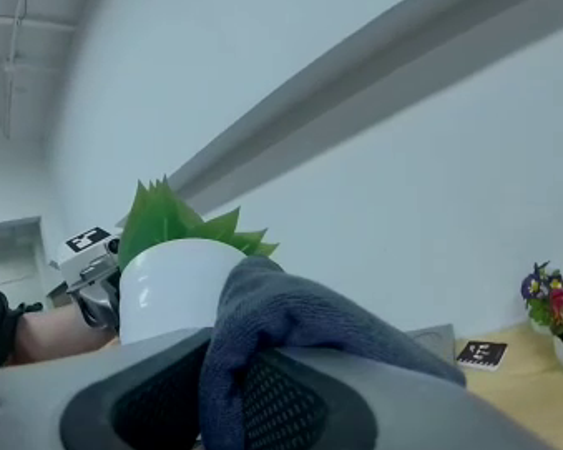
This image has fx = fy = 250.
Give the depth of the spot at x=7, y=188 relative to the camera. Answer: Somewhere near 1672 millimetres.
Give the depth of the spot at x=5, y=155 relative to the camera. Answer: Somewhere near 1661 millimetres.
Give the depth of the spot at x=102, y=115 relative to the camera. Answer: Somewhere near 1048 millimetres.
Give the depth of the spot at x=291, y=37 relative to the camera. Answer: Somewhere near 498 millimetres.
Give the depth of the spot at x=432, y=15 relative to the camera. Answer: Somewhere near 446 millimetres.
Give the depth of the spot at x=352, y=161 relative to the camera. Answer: Somewhere near 666 millimetres.
